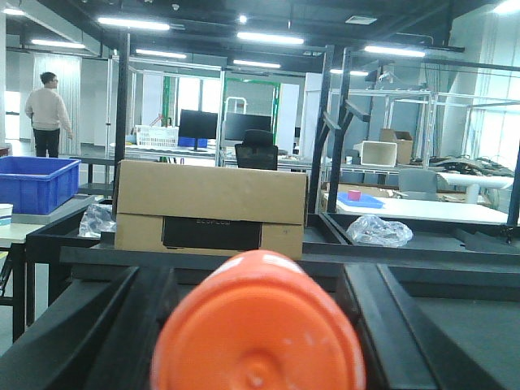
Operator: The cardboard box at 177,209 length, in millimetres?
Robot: 447 millimeters.
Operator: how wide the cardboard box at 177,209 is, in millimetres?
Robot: 211 millimeters.
